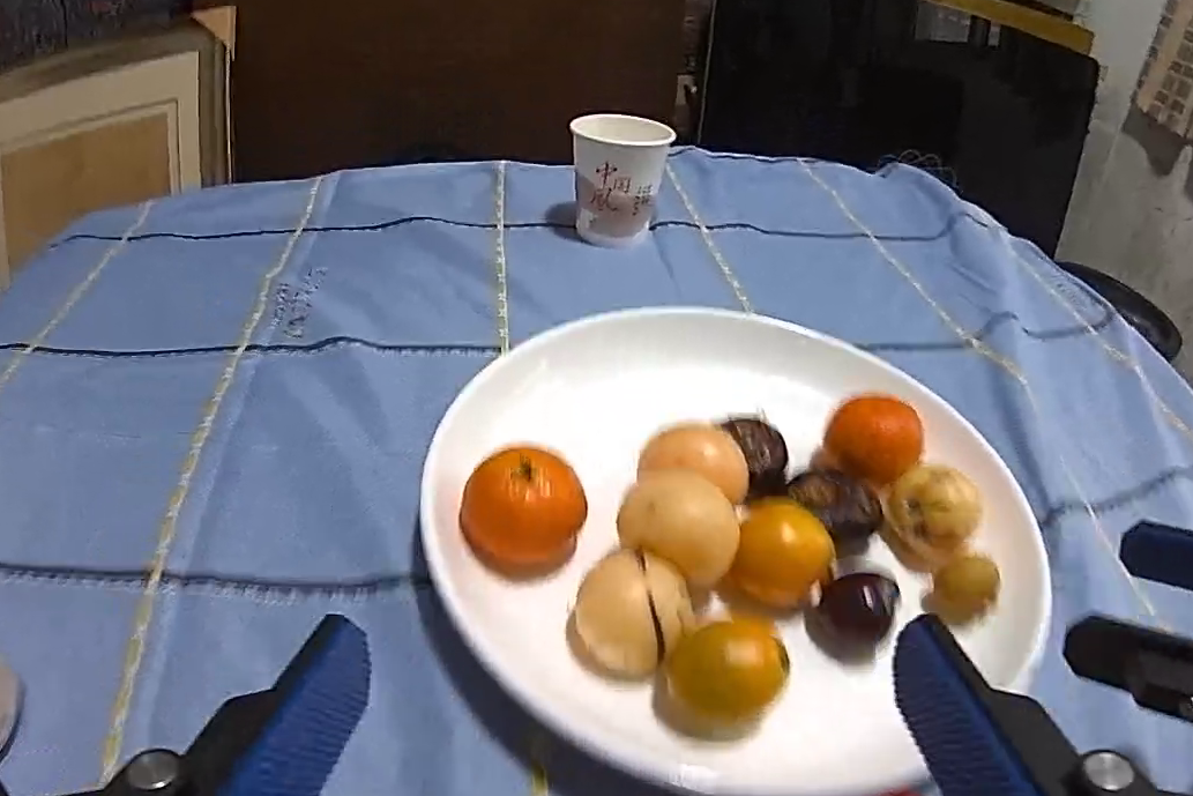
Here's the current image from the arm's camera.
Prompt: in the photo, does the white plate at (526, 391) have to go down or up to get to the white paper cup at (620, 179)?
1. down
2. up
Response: 2.

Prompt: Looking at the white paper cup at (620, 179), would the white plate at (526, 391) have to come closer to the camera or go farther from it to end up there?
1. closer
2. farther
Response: 2.

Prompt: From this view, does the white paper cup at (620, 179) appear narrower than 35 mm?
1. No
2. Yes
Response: 1.

